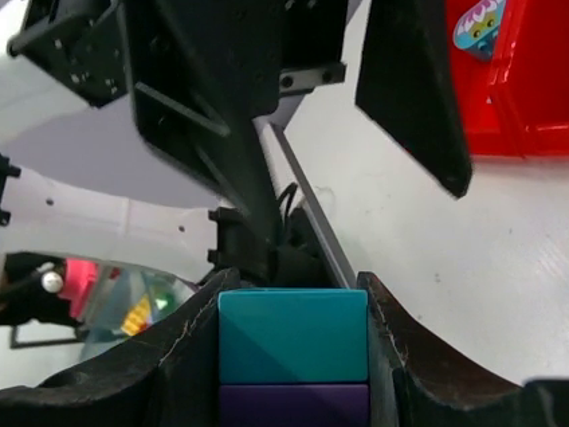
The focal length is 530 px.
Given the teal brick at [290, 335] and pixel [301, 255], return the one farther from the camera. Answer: pixel [301, 255]
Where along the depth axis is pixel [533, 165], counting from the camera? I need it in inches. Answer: about 16.4 inches
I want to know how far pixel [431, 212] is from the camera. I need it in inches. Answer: about 19.8 inches
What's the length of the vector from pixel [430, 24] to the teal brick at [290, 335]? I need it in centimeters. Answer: about 13.0 centimeters
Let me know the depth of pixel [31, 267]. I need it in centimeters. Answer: about 138.9 centimeters
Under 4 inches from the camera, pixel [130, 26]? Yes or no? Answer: no
